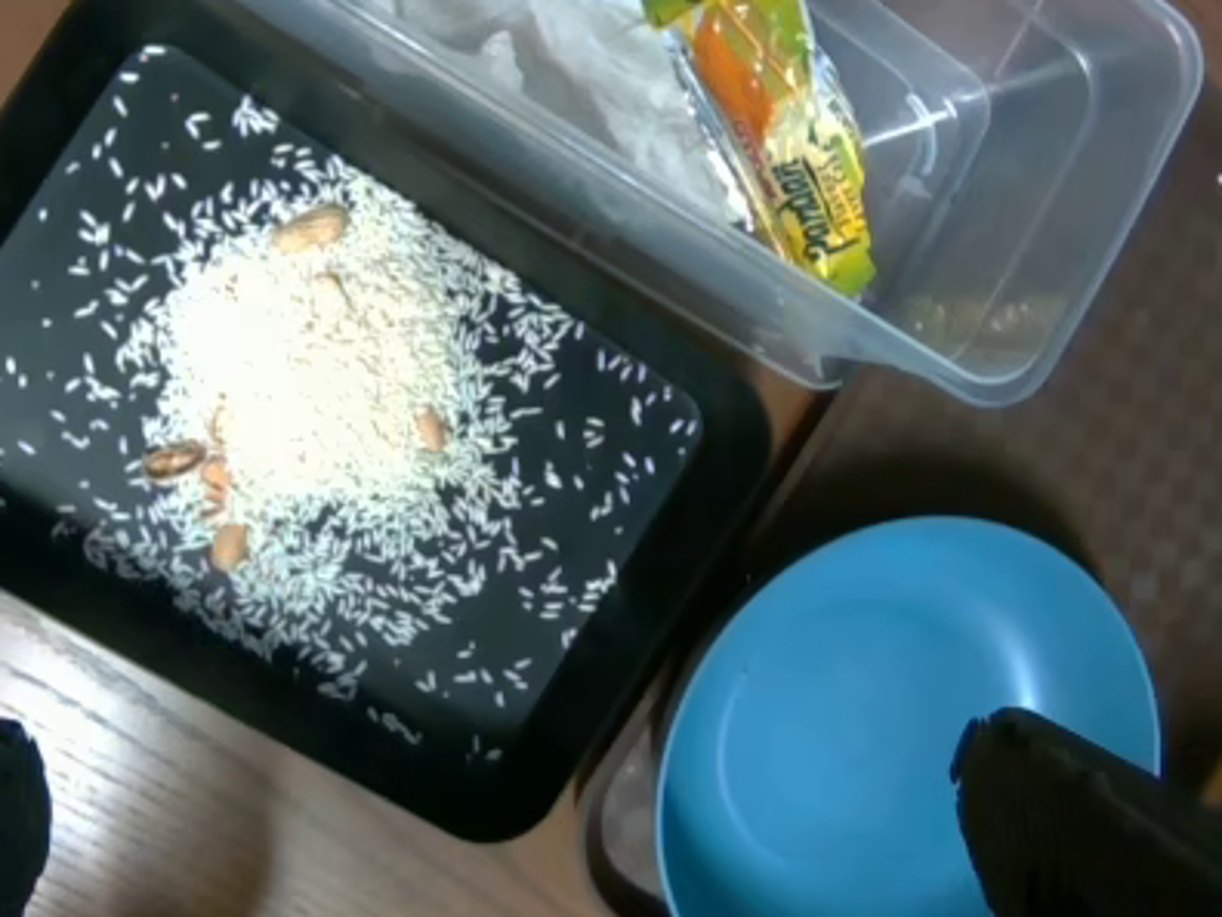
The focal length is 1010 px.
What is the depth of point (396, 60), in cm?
29.3
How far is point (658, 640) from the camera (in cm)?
37.7
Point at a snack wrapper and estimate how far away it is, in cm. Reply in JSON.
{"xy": [757, 72], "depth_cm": 33.9}
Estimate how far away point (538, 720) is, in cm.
37.9
